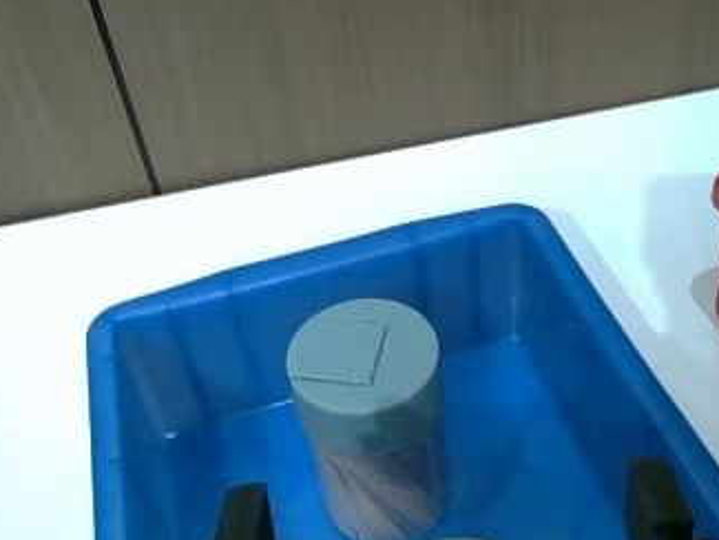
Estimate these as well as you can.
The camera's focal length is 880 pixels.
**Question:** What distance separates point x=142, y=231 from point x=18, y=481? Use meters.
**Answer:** 0.155

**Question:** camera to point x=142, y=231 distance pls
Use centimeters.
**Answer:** 47.3

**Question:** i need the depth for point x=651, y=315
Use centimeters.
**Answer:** 39.4

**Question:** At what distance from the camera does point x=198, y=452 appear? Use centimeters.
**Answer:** 35.1

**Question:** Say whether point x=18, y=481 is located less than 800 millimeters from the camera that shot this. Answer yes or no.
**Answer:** yes

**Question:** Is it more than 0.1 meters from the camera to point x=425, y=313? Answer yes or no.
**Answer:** yes

